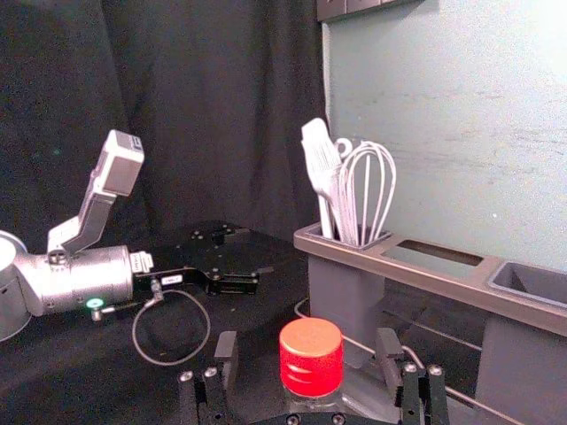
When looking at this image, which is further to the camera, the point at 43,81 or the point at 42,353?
the point at 43,81

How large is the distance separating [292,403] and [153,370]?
0.921ft

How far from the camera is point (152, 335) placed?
0.441m

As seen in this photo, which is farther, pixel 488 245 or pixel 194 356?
pixel 488 245

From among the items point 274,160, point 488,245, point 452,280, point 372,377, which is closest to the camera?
point 452,280

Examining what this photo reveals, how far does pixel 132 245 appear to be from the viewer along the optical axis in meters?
0.745

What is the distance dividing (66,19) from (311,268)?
2.081 feet

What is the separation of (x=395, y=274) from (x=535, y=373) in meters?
0.098

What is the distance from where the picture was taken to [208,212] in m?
0.886

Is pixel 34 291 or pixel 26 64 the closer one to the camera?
pixel 34 291

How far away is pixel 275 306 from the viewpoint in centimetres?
49.3

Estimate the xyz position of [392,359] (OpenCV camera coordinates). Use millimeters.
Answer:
(45, 60, 142)

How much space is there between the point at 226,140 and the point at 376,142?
37.1 cm

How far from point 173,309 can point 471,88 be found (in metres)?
0.685

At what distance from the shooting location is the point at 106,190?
0.286 metres

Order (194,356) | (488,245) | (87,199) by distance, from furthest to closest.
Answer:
(488,245) > (194,356) > (87,199)

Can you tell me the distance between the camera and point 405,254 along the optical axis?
0.884 meters

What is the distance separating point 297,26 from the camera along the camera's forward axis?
0.842 meters

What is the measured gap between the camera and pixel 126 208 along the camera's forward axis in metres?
0.746

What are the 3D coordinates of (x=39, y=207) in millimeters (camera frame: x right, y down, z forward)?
(-469, -11, 666)

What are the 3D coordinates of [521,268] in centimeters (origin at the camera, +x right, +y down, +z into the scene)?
(16.5, 3.8, 24.0)

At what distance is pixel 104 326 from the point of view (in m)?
0.460

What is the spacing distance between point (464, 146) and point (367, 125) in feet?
0.775
